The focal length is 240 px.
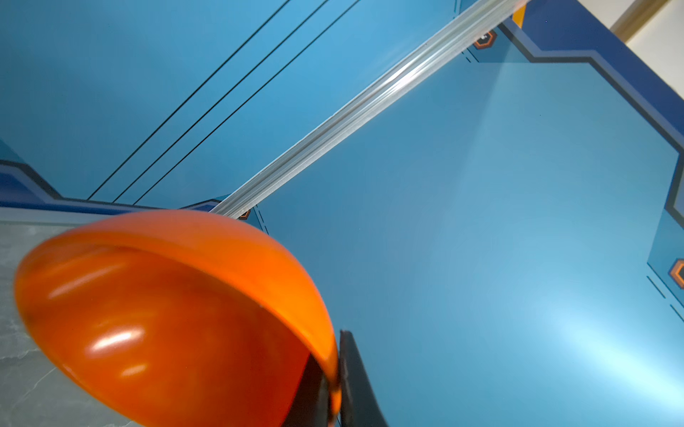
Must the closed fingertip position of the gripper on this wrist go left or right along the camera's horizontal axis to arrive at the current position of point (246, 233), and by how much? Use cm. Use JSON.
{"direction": "left", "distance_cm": 2.7}

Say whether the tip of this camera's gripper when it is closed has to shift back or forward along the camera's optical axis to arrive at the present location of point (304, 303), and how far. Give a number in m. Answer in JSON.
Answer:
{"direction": "back", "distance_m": 0.024}

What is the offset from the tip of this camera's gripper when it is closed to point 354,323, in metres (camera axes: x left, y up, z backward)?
(-0.045, -0.188, -0.430)

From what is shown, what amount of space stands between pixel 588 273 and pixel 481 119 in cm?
31.0

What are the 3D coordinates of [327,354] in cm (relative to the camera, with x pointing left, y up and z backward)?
(0.2, -4.0, -6.9)

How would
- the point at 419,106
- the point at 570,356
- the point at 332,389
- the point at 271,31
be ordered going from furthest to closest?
the point at 419,106, the point at 570,356, the point at 271,31, the point at 332,389

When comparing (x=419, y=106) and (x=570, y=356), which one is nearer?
(x=570, y=356)

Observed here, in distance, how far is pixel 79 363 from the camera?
9.7 cm

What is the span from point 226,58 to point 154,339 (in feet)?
1.147

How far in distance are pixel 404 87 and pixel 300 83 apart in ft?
0.789

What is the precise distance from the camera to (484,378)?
16.97 inches

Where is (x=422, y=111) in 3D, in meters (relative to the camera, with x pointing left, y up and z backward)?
(-0.195, 0.196, -0.527)

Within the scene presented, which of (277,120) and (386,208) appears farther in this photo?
(386,208)

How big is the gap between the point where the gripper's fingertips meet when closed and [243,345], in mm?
56

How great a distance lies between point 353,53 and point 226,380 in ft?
1.573

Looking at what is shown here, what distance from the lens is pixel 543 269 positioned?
0.420 metres

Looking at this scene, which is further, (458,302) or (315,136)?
(315,136)

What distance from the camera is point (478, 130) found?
48.3 centimetres

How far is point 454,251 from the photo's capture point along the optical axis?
0.472 m

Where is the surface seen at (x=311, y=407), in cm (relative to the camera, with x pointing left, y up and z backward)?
(0.5, -4.7, -6.0)

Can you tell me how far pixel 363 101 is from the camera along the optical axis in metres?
0.545

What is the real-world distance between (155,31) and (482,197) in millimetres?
559

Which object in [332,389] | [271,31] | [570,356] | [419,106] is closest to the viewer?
[332,389]

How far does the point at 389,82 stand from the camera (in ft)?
1.733

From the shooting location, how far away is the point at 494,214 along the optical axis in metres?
0.456

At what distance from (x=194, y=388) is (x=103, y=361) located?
4.0cm

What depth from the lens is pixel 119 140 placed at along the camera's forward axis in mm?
366
